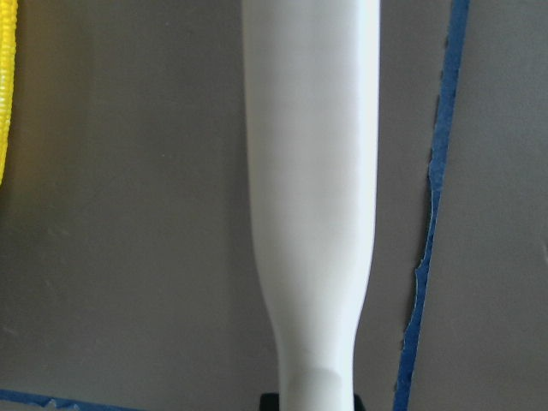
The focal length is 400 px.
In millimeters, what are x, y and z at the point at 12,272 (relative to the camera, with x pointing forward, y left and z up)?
(303, 201, -53)

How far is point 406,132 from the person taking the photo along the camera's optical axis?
0.831 feet

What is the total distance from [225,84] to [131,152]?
8.1 cm

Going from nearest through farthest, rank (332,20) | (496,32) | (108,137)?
(332,20) < (496,32) < (108,137)

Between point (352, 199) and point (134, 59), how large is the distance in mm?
212

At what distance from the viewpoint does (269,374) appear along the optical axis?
0.968 feet

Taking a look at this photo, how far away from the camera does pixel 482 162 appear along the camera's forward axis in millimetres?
251

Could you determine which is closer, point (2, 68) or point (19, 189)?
point (2, 68)

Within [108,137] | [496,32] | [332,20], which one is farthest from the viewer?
[108,137]

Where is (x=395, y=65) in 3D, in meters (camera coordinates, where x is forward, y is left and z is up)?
(0.247, -0.075, 0.086)

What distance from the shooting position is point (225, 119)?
0.263 m

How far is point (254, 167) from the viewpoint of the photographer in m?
0.118

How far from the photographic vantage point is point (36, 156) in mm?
283

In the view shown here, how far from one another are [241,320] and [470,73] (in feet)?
0.737

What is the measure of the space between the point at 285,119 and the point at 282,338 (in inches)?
2.51

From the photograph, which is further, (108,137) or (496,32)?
(108,137)

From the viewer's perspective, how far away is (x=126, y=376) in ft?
1.012

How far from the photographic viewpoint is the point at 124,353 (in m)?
0.305

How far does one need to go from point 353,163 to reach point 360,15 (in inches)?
1.67

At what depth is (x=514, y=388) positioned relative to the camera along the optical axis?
277 mm

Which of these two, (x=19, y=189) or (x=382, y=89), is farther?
(x=19, y=189)

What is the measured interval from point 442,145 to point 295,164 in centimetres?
17.6

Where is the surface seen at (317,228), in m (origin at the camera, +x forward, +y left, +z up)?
(0.110, -0.012, -0.007)
